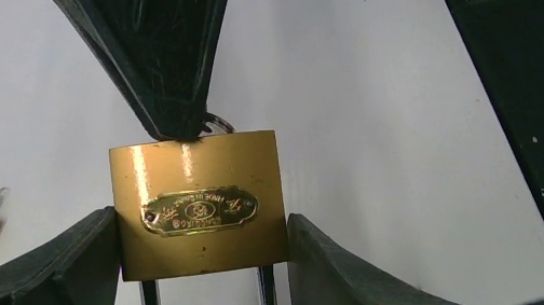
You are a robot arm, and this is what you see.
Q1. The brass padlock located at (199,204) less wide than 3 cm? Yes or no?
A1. No.

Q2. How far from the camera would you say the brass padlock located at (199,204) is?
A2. 13.6 cm.

